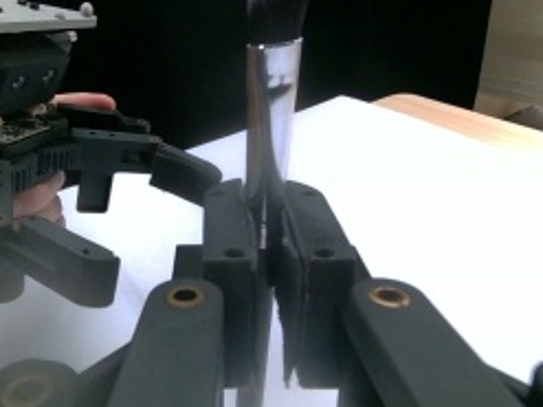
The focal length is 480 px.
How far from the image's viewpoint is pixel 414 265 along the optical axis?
34.0 centimetres

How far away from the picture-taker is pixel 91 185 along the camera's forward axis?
262 mm

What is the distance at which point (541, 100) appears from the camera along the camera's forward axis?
5.092 ft

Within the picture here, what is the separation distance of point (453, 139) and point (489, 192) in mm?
101

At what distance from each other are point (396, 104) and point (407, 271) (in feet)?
1.202

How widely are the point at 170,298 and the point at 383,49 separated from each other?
1.171 meters

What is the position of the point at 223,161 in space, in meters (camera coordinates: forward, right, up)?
(0.506, -0.052, 0.044)

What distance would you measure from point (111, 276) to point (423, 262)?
0.238 m

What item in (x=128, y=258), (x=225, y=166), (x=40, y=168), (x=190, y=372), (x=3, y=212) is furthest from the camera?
(x=225, y=166)

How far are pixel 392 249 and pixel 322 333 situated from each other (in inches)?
11.31

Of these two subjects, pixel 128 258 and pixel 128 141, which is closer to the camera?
pixel 128 141

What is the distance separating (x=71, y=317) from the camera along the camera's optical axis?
324 mm

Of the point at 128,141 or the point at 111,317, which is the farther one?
the point at 111,317

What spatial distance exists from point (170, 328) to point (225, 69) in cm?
83.4

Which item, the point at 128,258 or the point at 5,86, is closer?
the point at 5,86

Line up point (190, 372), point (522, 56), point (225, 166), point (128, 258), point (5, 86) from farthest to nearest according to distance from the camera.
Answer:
1. point (522, 56)
2. point (225, 166)
3. point (128, 258)
4. point (5, 86)
5. point (190, 372)

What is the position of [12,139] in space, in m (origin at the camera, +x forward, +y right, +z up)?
(0.203, -0.117, 0.029)

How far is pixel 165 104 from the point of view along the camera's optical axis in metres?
0.819

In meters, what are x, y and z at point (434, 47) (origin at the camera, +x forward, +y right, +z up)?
(1.221, 0.399, 0.388)

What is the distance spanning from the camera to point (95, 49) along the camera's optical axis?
2.362 ft

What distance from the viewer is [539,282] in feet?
1.032

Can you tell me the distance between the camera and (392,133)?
20.50 inches

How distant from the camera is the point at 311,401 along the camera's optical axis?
25.6 centimetres
